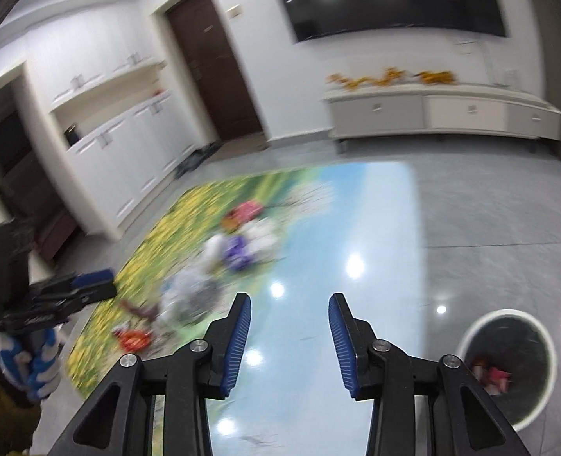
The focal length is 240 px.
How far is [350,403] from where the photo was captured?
163 mm

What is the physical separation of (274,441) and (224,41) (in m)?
2.93

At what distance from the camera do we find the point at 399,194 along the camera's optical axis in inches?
13.58

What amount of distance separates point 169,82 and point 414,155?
268.4 cm

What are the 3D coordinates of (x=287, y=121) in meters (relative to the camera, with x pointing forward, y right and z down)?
(1.865, 0.053, -0.881)

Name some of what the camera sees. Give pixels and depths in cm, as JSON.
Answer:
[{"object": "bin", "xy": [476, 331], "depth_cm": 29.7}]

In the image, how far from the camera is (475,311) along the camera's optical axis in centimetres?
52.5

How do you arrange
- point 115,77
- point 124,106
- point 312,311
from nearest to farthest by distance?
point 312,311, point 115,77, point 124,106

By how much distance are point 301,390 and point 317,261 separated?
0.16m

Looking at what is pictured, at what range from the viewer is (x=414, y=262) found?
250mm

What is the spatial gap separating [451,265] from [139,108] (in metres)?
2.78

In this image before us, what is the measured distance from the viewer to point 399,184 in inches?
14.37

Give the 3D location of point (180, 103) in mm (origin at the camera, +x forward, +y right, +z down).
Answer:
(2426, -1205, -1498)

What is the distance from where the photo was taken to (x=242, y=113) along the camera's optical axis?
2563 mm

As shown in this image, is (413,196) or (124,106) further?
(124,106)

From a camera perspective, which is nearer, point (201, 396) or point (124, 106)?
point (201, 396)

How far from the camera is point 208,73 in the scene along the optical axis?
2.31 metres

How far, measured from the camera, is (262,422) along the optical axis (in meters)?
0.17
